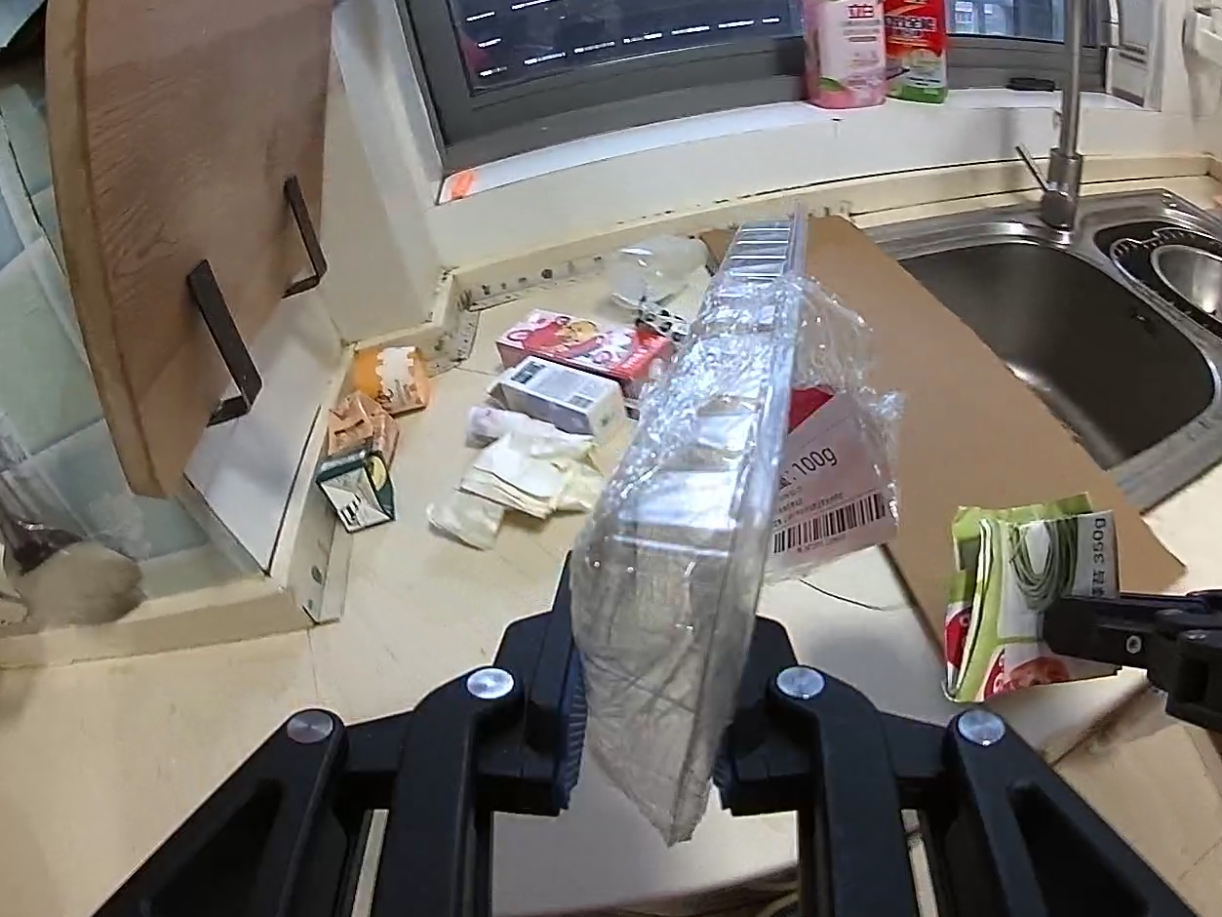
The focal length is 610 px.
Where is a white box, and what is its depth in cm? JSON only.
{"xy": [584, 403], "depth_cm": 40.1}
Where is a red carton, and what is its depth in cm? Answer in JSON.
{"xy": [622, 354], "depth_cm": 43.2}
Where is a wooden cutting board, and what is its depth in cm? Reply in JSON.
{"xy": [232, 77], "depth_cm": 21.9}
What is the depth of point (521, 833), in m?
0.22
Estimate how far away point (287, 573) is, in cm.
30.9
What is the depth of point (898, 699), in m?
0.24
